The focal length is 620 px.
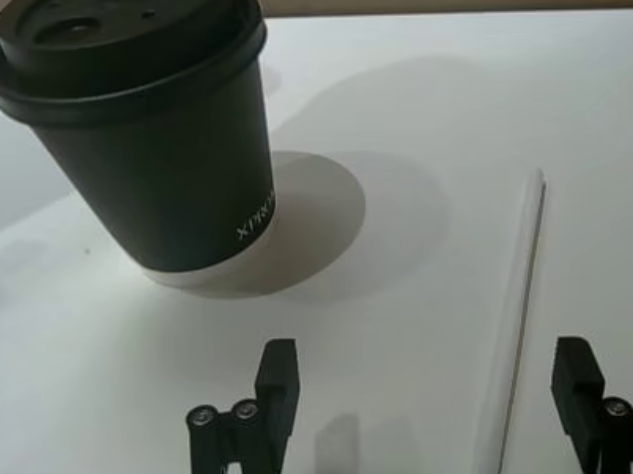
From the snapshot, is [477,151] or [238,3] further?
[477,151]

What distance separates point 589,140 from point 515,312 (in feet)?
0.394

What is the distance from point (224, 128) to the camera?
0.689 feet

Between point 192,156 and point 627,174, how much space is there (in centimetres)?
20.0

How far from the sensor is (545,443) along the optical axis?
0.192 m

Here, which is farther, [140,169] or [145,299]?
[145,299]

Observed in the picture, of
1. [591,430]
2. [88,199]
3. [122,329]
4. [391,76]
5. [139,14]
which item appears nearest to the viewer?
[591,430]

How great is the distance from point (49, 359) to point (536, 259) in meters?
0.196

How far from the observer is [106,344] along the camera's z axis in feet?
0.823

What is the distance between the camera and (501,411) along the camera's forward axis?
0.202 m

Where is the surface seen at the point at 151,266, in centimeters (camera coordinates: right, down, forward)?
(-6.4, 1.2, 25.4)

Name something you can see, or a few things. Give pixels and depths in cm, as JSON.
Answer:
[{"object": "black domed lid", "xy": [123, 16], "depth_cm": 19.8}, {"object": "straw", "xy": [517, 309], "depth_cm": 23.2}]

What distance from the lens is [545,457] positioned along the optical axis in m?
0.189

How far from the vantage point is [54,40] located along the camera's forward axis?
0.643 feet

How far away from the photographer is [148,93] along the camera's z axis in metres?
0.186

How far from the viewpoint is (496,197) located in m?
0.279

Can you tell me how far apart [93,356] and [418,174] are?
162mm

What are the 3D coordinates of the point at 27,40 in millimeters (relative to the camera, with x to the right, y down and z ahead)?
(-87, -60, 197)
